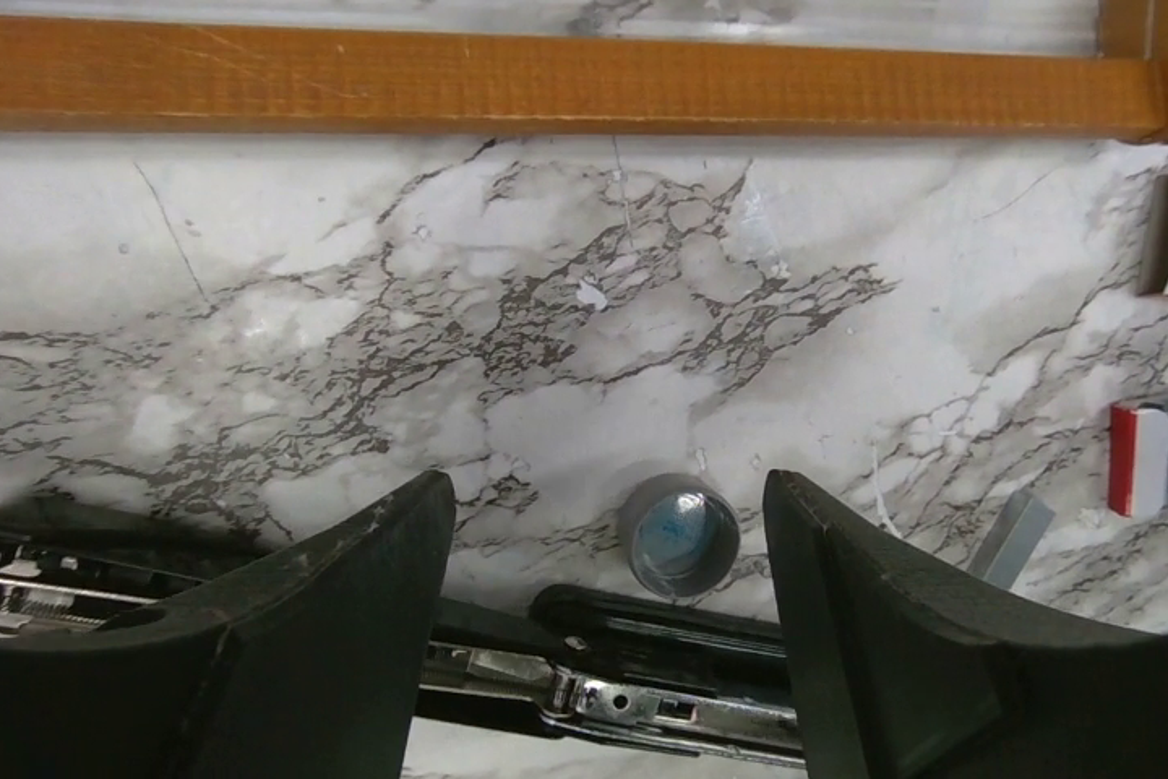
The grey bottle cap has a width of 3.2 cm.
The depth of the grey bottle cap is 20.2 cm.
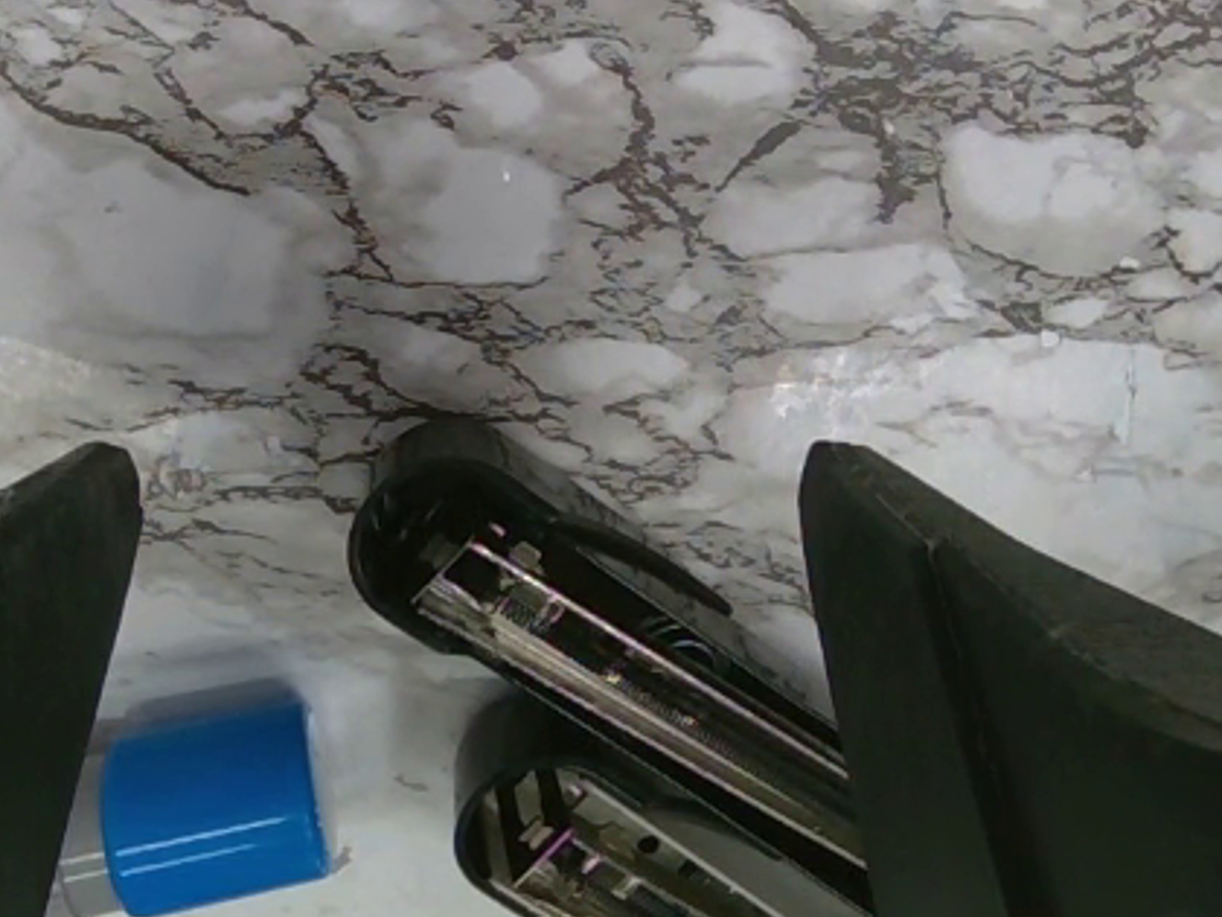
The small blue cap at x=210, y=790 has a width of 3.1 cm.
The depth of the small blue cap at x=210, y=790 is 18.7 cm.
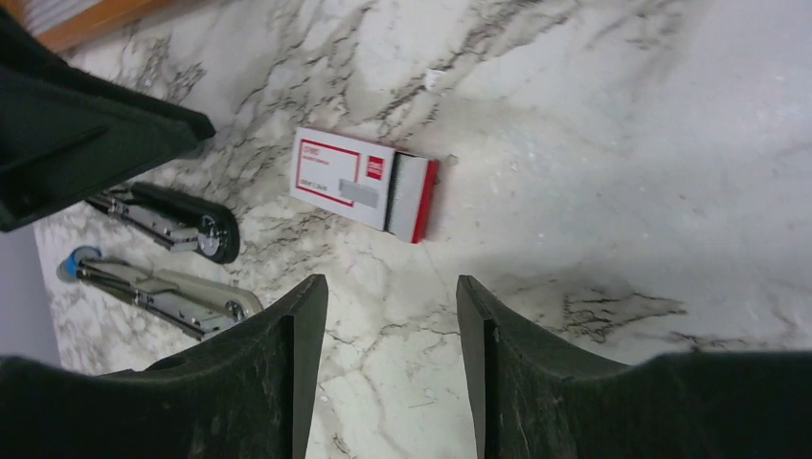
The small red-and-white box has a width of 3.8 cm.
The depth of the small red-and-white box is 19.6 cm.
